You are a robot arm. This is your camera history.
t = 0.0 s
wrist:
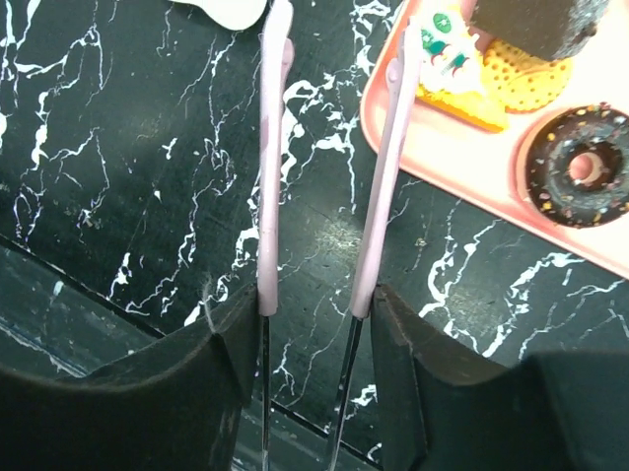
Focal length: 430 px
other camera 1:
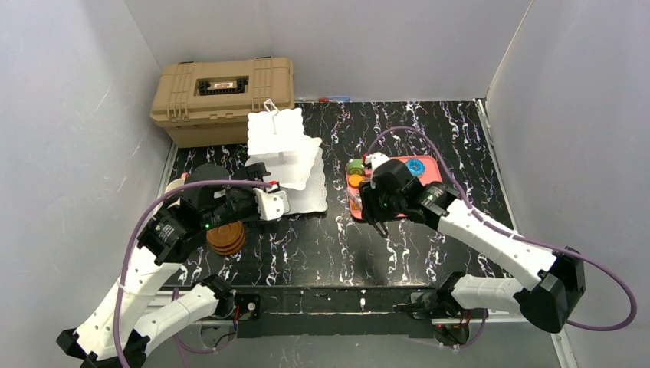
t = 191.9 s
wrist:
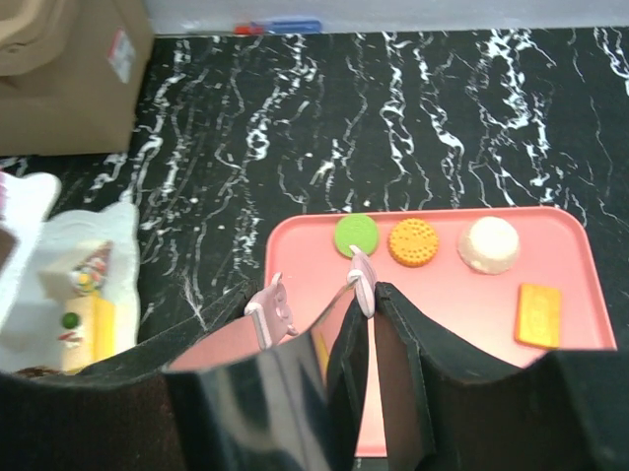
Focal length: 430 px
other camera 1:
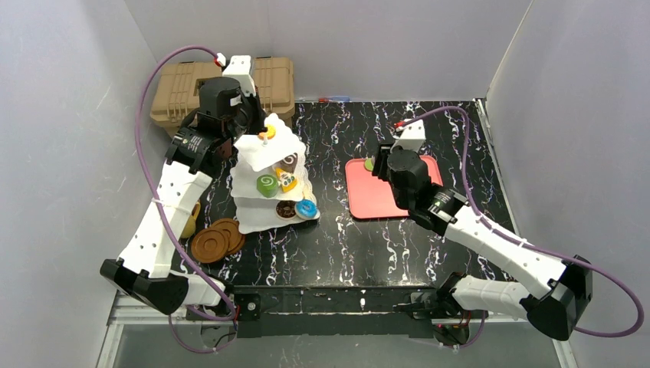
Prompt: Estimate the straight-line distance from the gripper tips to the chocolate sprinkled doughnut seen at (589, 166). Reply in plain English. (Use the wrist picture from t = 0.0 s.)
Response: Roughly 18.3 centimeters.

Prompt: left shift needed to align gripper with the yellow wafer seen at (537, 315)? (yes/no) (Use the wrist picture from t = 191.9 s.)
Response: no

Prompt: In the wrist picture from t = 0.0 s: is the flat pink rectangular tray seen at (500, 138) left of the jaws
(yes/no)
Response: no

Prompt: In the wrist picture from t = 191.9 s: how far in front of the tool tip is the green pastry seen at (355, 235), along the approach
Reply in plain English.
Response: Roughly 19.1 centimeters ahead of the tips.

